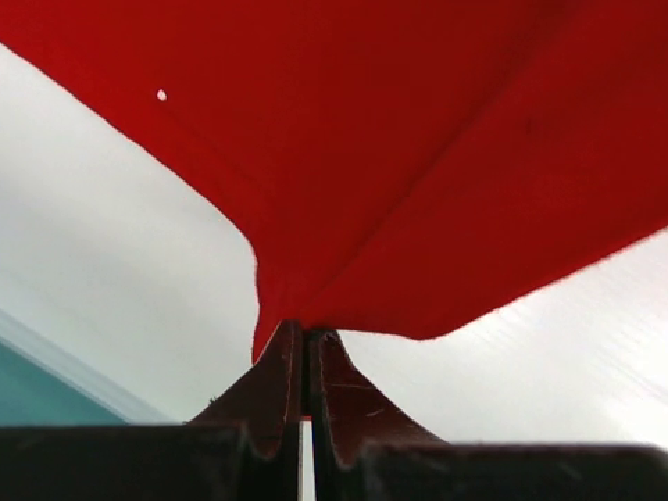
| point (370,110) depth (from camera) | 200 mm. |
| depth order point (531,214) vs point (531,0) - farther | Point (531,214). |
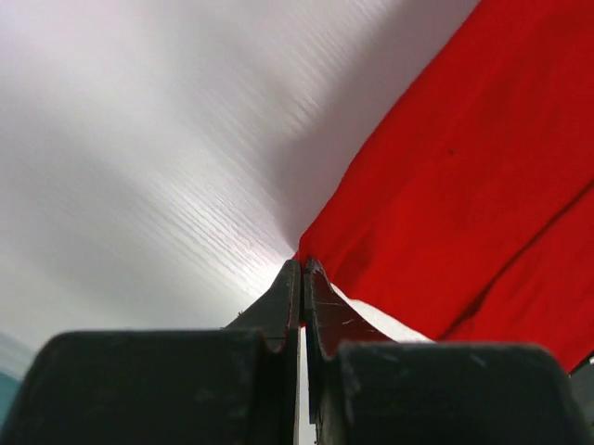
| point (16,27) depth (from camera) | 159 mm. |
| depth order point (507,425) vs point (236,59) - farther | Point (236,59). |
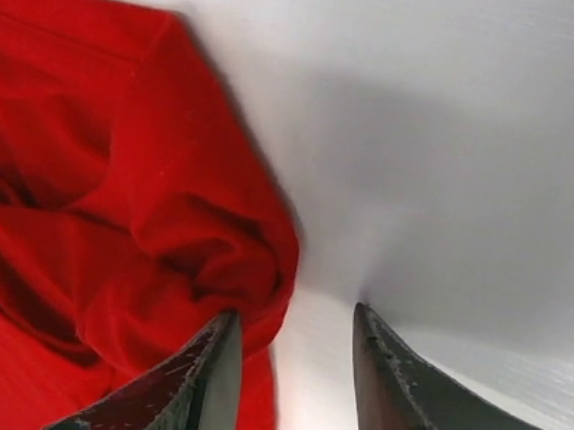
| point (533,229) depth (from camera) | 105 mm. |
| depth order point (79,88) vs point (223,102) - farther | Point (79,88). |
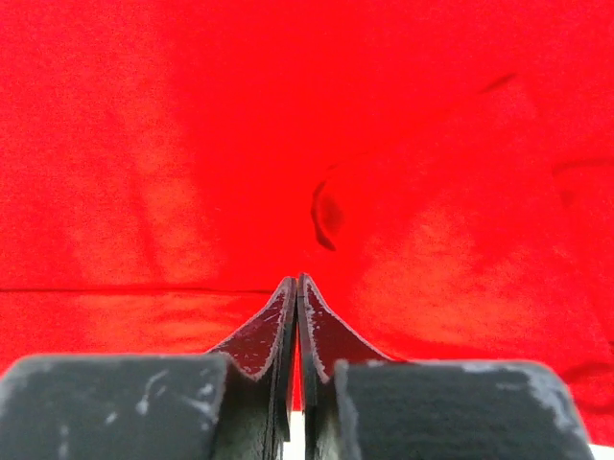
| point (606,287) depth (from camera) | 207 mm. |
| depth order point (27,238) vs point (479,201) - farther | Point (27,238). |
